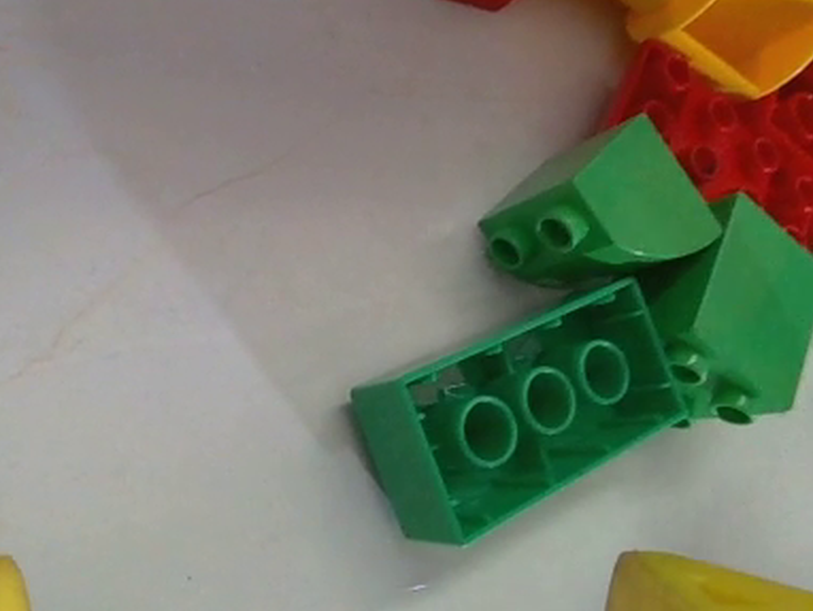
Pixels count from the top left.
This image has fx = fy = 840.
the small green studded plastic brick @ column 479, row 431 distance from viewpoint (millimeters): 160
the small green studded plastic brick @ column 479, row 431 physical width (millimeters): 31
